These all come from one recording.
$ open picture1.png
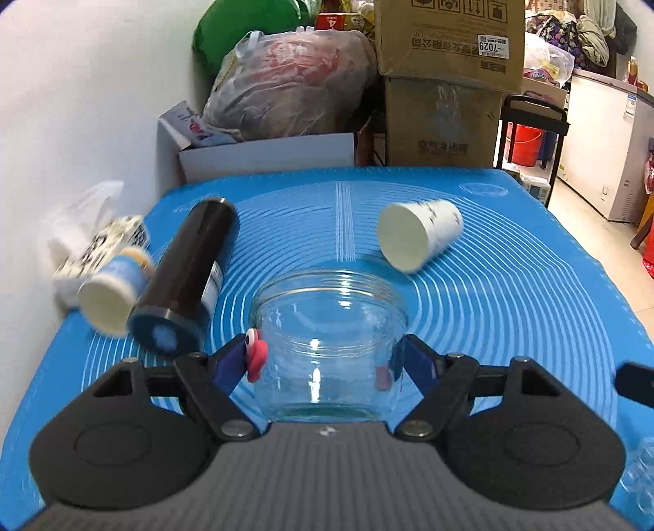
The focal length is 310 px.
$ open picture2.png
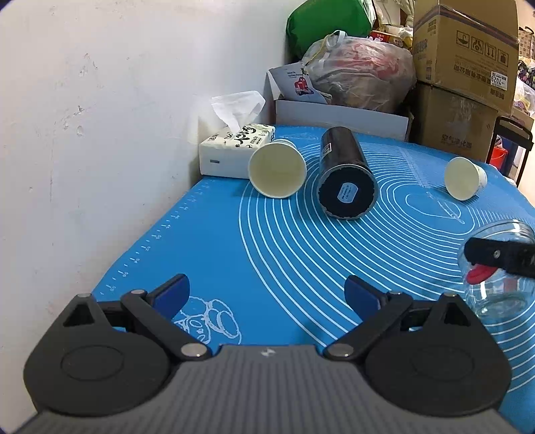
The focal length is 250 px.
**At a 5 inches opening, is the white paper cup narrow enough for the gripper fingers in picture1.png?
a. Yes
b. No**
a

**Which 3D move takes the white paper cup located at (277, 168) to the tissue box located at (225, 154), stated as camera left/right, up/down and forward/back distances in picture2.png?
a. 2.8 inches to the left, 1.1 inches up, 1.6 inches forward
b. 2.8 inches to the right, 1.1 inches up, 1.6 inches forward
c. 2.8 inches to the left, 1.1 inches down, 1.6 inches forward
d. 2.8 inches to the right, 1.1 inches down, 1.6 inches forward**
a

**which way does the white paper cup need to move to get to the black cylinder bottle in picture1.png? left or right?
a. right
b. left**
b

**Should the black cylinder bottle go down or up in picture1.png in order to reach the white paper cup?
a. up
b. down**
a

